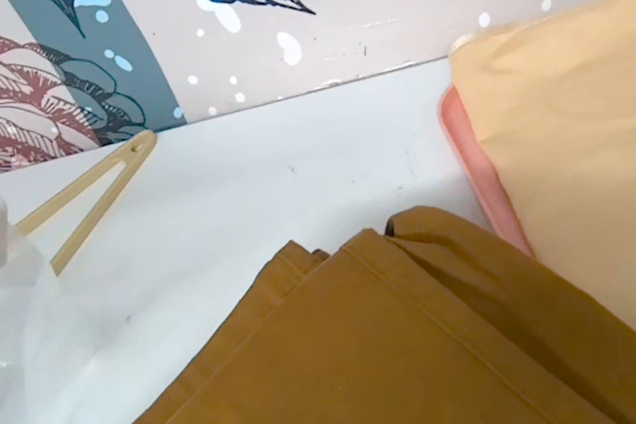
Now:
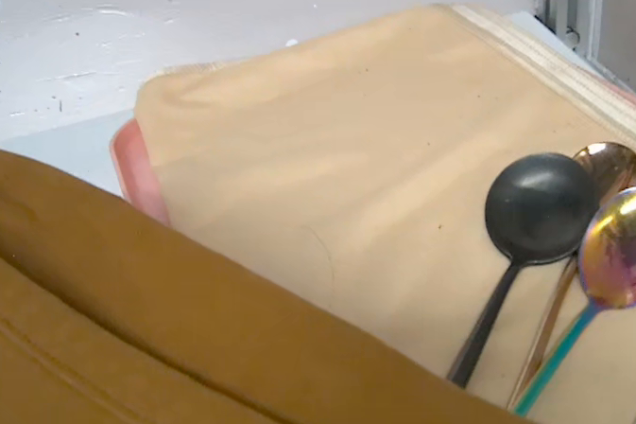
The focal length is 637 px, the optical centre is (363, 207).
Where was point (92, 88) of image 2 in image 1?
[390, 32]
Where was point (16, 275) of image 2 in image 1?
[531, 363]
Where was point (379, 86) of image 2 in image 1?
out of view
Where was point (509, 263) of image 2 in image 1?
out of view
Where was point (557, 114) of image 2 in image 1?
out of view
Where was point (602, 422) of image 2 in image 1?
out of view
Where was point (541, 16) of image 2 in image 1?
out of view
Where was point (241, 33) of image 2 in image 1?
out of view
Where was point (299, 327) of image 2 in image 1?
out of view
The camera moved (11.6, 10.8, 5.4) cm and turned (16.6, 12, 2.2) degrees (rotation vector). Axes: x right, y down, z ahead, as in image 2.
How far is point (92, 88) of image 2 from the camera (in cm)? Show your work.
Match in image 1: (390, 32)
Lens distortion: small, but non-square pixels can throw off triangulation
Estimated depth ≈ 49.2 cm
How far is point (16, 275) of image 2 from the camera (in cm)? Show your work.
Match in image 1: (531, 363)
Lens distortion: small, but non-square pixels can throw off triangulation
Estimated depth ≈ 17.8 cm
